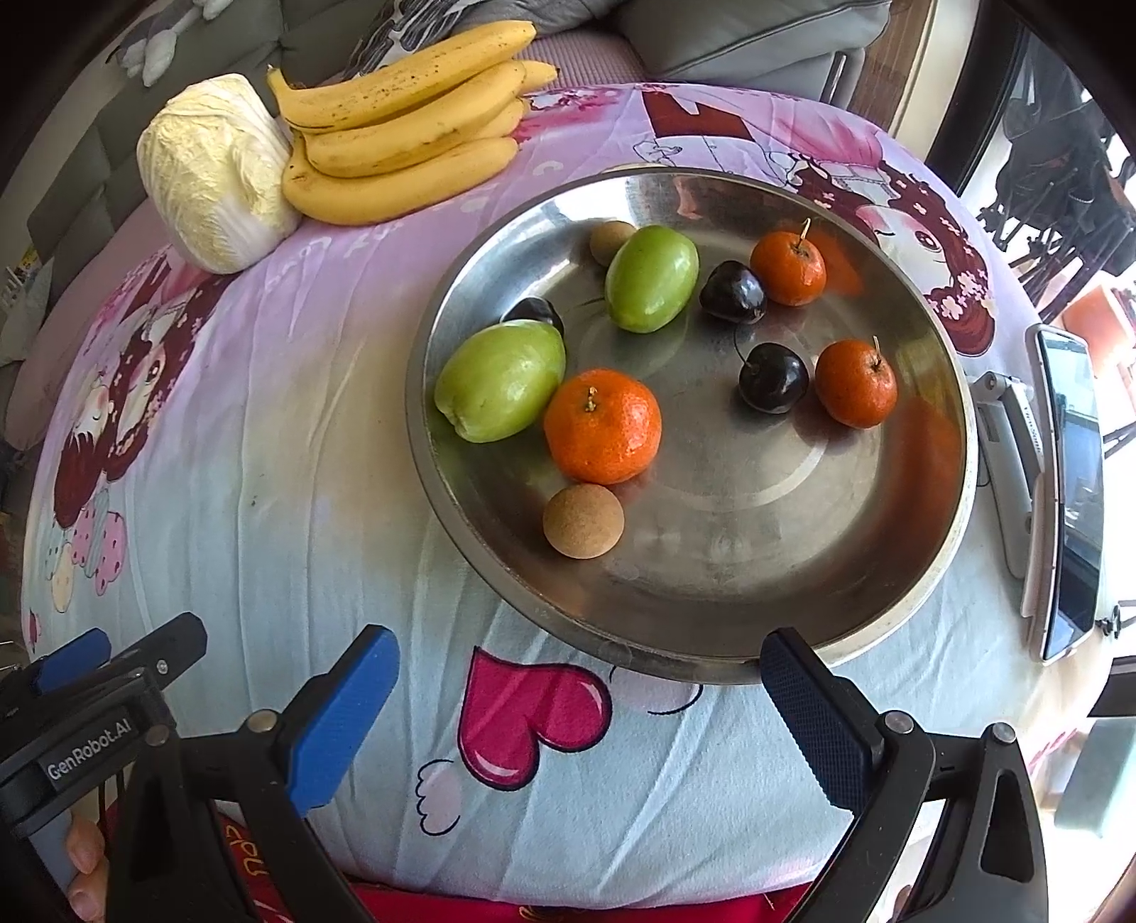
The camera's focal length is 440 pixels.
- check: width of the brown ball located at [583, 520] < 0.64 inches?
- No
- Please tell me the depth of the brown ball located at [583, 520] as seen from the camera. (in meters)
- About 0.144 meters.
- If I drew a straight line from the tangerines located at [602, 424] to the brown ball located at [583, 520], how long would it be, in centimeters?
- Looks like 3.2 centimeters.
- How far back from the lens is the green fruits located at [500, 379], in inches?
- The depth is 5.5 inches.
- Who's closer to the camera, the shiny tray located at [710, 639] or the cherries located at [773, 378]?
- The shiny tray, it seems.
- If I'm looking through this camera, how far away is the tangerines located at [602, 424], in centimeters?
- Roughly 13.8 centimeters from the viewpoint.
